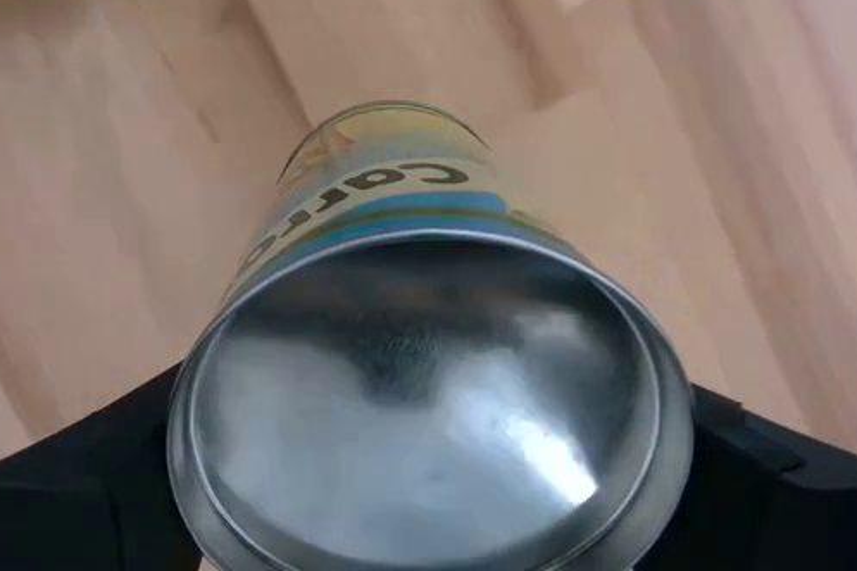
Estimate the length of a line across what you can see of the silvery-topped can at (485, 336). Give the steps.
Actual size ≈ 5.9 cm
Edges: (202, 336), (663, 336)
Size in pixels = 663 − 202 = 461 px
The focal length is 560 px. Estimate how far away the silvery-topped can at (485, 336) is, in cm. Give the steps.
Depth = focal length × actual size / size in pixels = 560 × 5.9 / 461 = 7.2 cm
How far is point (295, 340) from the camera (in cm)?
7.5
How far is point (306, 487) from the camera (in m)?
0.08
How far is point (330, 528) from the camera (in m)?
0.08
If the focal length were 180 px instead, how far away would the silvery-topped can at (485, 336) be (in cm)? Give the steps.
Depth = focal length × actual size / size in pixels = 180 × 5.9 / 461 = 2.3 cm
